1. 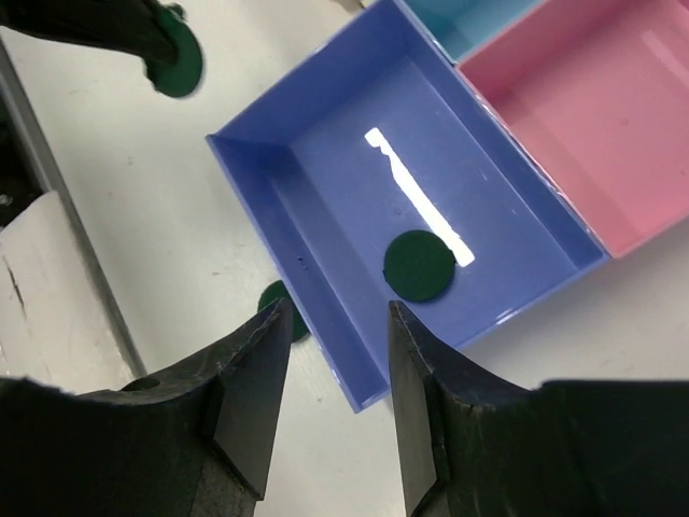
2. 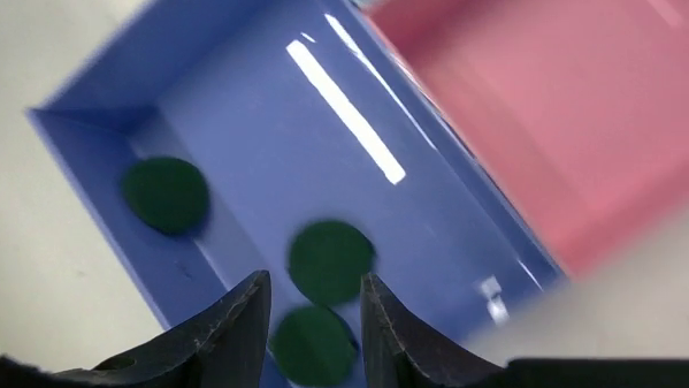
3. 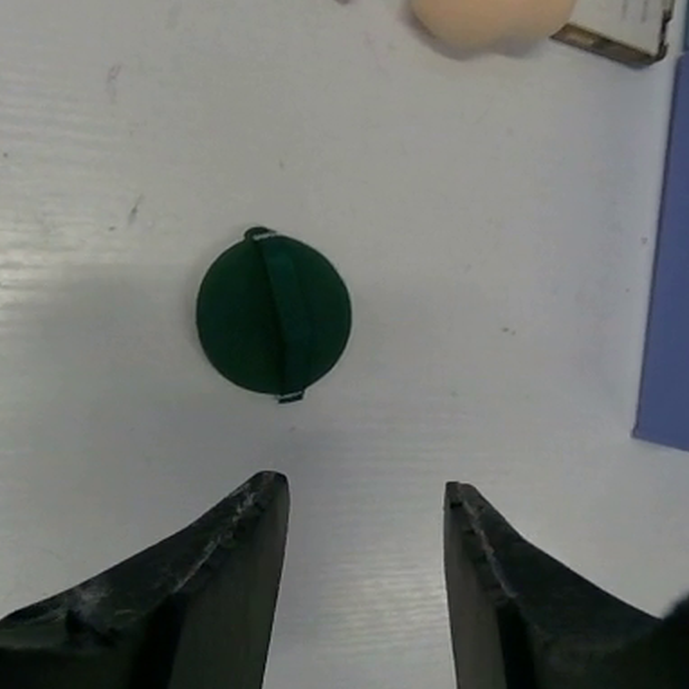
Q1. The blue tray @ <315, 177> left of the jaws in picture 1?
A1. Yes.

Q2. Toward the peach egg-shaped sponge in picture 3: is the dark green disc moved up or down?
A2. Up.

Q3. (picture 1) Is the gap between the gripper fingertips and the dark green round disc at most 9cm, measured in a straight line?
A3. No.

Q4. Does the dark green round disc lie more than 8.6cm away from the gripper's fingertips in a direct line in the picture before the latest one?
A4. Yes.

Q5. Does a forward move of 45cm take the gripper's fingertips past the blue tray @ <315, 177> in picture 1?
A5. Yes.

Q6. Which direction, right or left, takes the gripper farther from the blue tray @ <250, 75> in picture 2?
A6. Right.

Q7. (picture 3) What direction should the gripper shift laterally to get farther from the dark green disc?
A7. Right.

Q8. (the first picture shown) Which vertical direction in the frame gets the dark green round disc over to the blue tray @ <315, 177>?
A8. Up.

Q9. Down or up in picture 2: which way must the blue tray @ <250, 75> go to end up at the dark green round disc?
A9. Down.

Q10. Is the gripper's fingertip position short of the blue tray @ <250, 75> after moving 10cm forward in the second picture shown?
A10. Yes.

